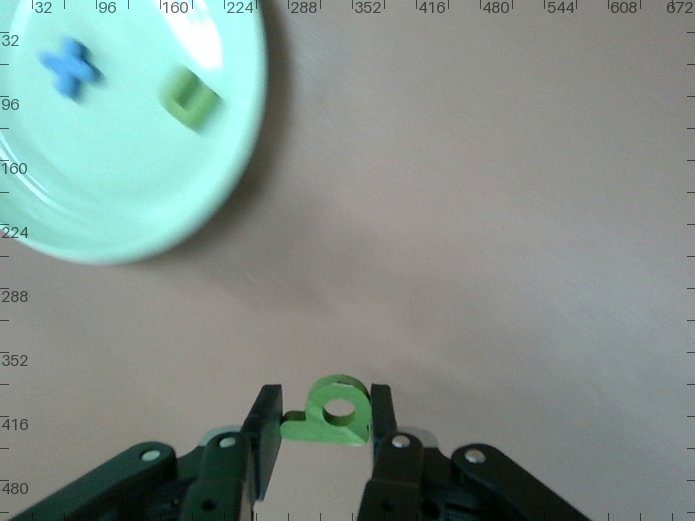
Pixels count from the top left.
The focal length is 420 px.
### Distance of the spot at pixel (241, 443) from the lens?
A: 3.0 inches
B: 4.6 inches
B

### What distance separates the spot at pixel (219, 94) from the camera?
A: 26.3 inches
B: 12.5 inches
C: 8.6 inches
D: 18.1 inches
C

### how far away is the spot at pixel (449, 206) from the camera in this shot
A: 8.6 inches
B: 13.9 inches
A

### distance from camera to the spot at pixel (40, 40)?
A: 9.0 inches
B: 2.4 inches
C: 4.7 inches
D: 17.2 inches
A

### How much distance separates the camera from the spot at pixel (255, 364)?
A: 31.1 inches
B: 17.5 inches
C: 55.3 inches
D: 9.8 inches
D

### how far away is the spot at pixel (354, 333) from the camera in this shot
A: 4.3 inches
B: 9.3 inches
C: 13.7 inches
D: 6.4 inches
B

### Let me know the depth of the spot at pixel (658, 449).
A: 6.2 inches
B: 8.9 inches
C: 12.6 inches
B

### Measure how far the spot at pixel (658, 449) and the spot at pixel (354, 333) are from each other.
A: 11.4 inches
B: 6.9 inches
B

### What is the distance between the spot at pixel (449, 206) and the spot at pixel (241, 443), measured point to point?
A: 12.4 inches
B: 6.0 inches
B

